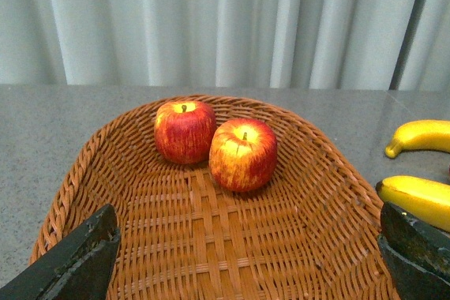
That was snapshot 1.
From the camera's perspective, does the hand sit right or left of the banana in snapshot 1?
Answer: left
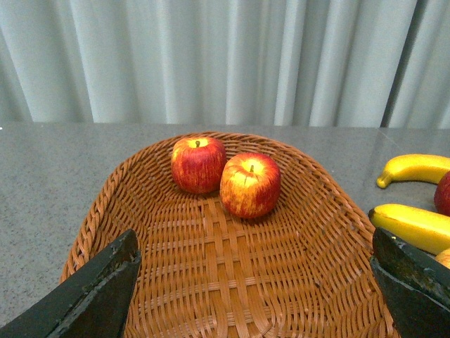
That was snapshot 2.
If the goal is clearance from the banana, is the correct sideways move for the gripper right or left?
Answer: left
